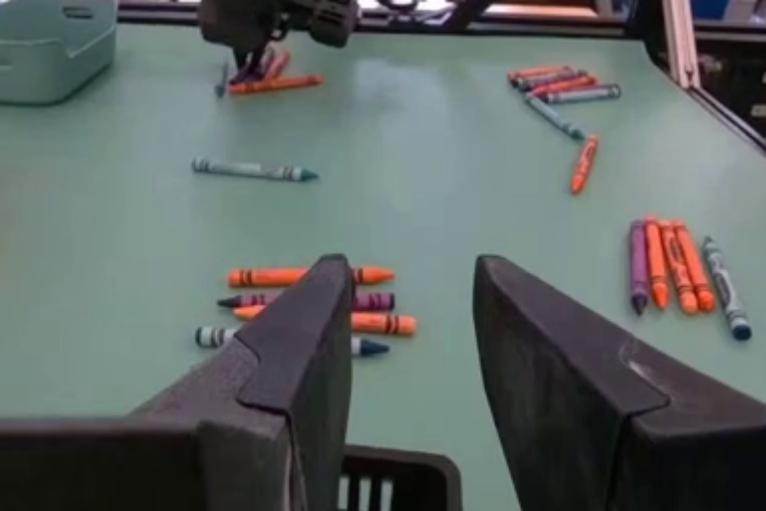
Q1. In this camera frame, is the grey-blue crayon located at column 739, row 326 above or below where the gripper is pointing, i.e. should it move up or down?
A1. Down.

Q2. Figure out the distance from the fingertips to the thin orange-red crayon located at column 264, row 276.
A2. 26.9 centimetres.

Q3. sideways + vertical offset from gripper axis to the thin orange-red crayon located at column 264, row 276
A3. Left 6.2 centimetres; down 12.4 centimetres.

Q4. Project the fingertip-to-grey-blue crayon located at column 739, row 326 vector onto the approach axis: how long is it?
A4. 20.3 centimetres.

